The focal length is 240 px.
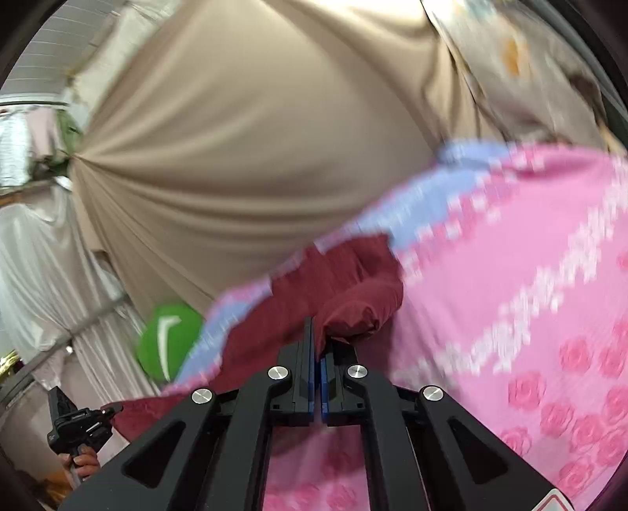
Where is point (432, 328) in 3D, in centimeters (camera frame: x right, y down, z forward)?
(14.4, 7.9, 27.2)

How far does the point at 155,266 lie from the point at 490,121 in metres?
1.21

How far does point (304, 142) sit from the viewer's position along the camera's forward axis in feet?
1.96

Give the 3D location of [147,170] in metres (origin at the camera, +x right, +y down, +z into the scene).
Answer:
(-0.549, -0.306, 0.604)

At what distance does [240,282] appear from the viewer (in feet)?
2.79

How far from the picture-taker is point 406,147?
0.61 meters

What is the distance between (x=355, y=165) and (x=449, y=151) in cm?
26.7

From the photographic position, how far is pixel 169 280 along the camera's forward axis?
833 millimetres

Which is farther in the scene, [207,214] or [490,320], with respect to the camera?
[207,214]

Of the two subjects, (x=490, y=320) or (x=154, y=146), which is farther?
(x=154, y=146)

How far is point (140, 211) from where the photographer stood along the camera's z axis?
698 mm

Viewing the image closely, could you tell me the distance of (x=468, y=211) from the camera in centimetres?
39.9

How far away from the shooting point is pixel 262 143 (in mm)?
589

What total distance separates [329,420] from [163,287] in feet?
3.28

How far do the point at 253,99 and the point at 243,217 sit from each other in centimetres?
35.4

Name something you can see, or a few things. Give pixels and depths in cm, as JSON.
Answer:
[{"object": "pink bedsheet", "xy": [511, 295], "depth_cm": 21.5}]

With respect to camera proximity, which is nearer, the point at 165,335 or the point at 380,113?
the point at 380,113

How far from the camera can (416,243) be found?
45.6cm
